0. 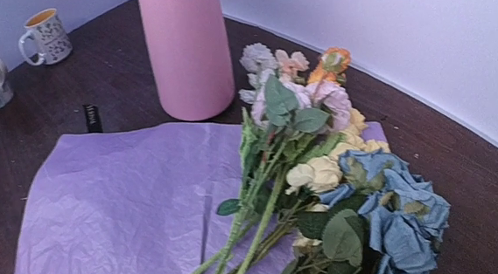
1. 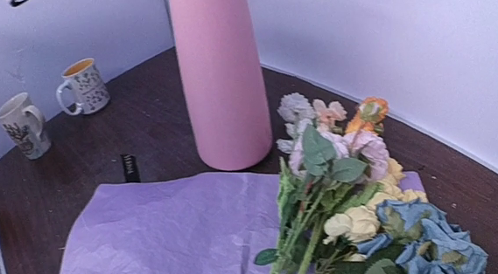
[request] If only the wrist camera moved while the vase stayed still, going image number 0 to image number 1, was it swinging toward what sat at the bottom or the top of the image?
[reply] the top
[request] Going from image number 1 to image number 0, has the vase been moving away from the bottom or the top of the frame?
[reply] the bottom
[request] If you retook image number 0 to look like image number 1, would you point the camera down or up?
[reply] up
